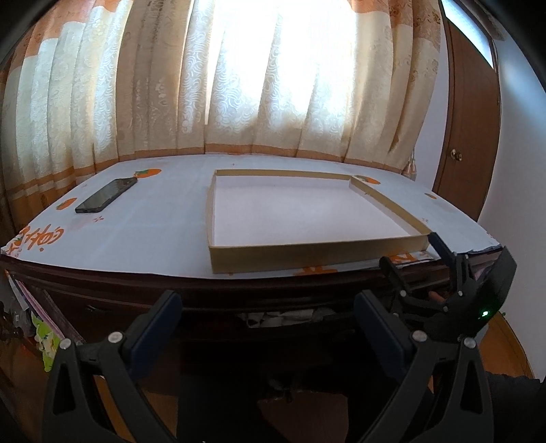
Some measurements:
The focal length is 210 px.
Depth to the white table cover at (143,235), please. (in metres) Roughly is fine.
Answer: That's 0.22 m.
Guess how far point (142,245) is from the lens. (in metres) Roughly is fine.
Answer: That's 0.20 m.
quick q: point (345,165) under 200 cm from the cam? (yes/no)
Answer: yes
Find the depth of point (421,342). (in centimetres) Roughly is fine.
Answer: About 5 cm from the camera.
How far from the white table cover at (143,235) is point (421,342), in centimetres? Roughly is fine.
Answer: 26 cm or so.
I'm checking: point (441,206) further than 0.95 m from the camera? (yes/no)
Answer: no
